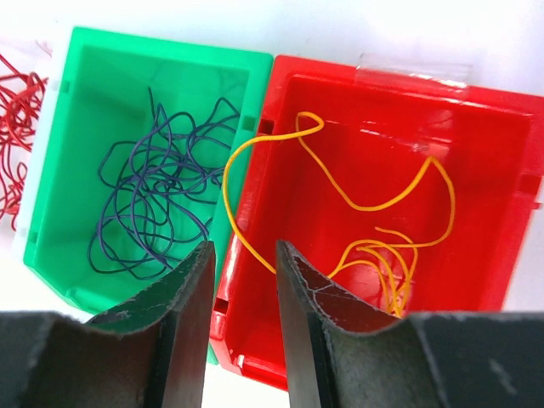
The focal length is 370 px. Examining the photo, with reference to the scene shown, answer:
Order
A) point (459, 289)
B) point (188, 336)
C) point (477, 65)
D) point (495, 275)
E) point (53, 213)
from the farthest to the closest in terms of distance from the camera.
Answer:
point (477, 65) → point (53, 213) → point (459, 289) → point (495, 275) → point (188, 336)

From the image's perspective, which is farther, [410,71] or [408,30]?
[408,30]

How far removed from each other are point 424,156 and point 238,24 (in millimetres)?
157

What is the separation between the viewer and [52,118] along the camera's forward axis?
0.665 feet

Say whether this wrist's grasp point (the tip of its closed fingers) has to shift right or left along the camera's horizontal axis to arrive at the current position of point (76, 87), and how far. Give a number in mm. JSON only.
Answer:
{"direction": "left", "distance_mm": 100}

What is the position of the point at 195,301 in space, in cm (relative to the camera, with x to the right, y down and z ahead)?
(-1.9, 2.5, 9.1)

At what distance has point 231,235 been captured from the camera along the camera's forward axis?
0.181 m

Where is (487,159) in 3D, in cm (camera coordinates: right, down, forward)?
(10.0, -2.1, 17.8)

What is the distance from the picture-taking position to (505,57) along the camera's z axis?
0.226 metres

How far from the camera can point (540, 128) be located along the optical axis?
0.152m

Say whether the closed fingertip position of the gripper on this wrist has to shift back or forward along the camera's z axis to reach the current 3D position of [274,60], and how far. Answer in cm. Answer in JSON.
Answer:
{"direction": "forward", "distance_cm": 2.6}

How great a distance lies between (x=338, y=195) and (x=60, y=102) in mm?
177

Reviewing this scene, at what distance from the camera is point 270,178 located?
0.187 m

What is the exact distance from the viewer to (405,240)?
235 mm

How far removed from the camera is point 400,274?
233 millimetres

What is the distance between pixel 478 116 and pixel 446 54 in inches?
3.49

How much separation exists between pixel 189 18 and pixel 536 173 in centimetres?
24.0

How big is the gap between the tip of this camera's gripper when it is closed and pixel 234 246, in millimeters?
31

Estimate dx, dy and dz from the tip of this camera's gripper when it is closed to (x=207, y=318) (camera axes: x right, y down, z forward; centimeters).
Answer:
(-0.9, 2.0, -3.2)

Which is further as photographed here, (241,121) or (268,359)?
(268,359)

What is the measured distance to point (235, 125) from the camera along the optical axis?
25.2 centimetres

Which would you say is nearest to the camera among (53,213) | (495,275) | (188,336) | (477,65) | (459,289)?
(188,336)

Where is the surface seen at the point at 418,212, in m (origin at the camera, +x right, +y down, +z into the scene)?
(0.090, 0.005, 0.233)

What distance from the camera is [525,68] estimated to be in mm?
224

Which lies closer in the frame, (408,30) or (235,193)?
(235,193)

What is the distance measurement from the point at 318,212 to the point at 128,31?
0.670ft

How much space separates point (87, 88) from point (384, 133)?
18.2 cm
